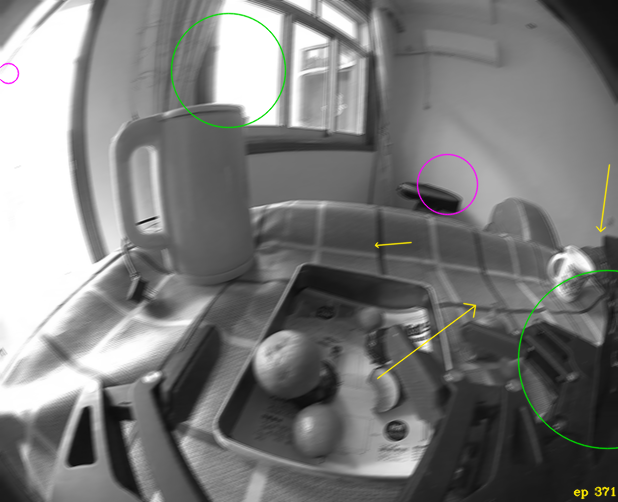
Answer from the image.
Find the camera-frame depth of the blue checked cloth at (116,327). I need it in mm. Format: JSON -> {"answer_mm": 202}
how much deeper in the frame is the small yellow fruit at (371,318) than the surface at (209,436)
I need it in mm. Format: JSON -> {"answer_mm": 91}
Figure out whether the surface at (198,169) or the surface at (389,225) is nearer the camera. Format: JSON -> {"answer": "surface at (198,169)"}
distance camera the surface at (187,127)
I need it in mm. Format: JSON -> {"answer_mm": 203}
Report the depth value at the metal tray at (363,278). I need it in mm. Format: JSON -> {"answer_mm": 250}
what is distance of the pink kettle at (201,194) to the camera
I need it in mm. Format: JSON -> {"answer_mm": 250}
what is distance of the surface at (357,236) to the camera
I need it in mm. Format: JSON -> {"answer_mm": 386}
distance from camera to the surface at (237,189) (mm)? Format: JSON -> {"answer_mm": 285}
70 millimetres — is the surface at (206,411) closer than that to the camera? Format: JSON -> {"answer": false}
